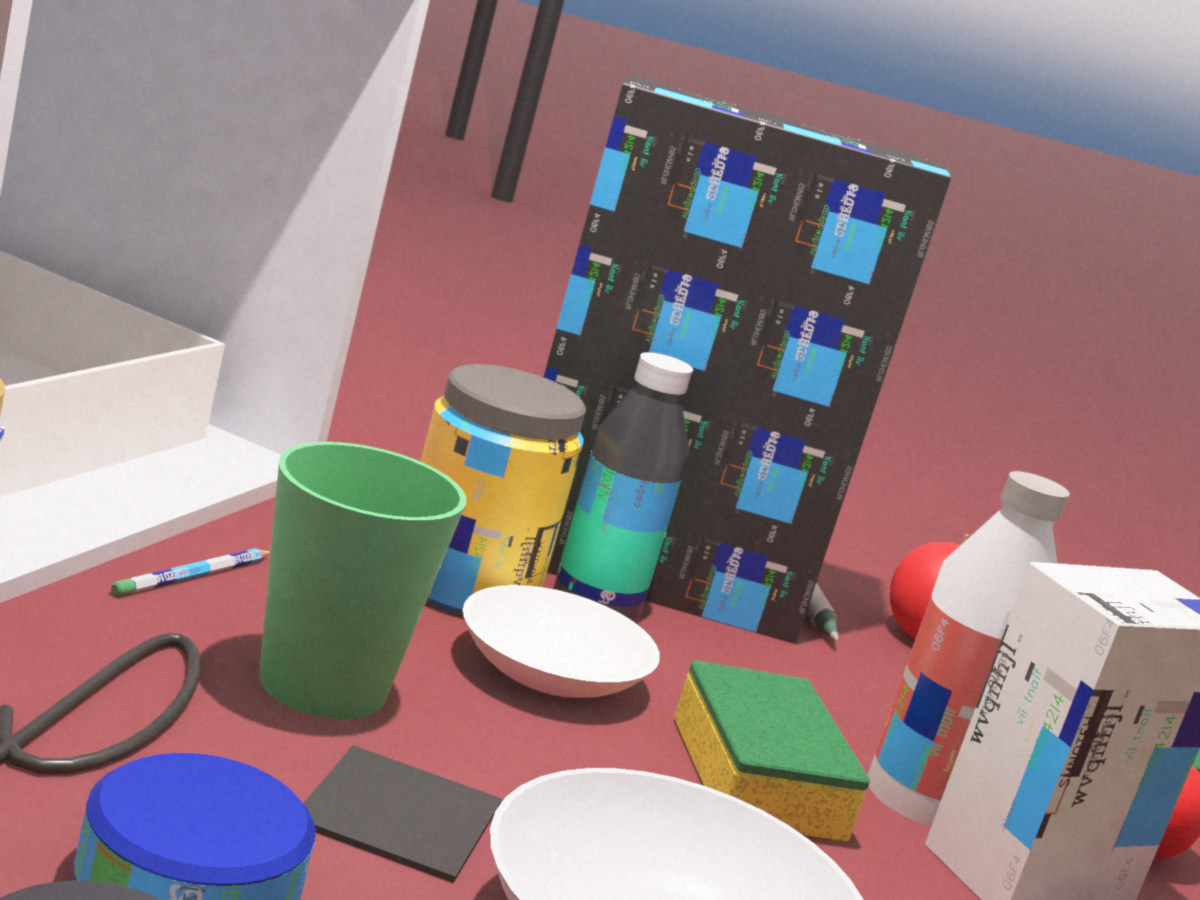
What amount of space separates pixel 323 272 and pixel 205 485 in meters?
0.15

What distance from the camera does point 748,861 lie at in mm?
748

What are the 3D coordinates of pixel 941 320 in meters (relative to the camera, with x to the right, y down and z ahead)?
(0.424, -0.161, 2.167)

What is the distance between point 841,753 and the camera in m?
0.84

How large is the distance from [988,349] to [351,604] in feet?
4.66

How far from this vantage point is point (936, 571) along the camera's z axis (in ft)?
3.53

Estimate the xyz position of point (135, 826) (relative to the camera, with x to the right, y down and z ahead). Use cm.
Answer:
(-16.7, 13.5, 62.7)

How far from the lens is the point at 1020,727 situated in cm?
80.2

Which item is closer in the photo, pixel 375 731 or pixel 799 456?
pixel 375 731

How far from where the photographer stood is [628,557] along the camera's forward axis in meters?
0.98

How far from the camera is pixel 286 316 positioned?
1.06 meters

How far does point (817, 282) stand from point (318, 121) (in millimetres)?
309

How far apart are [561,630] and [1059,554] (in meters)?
0.56

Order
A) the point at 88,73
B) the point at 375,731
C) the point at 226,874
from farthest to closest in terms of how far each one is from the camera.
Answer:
the point at 88,73
the point at 375,731
the point at 226,874

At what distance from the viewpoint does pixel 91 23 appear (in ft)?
3.54

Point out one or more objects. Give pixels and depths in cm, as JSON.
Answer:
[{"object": "pencil", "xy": [186, 572], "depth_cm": 90.4}, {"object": "bowl", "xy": [559, 641], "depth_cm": 94.9}]

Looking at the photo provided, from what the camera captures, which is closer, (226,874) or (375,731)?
(226,874)

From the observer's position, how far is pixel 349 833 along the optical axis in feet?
2.36
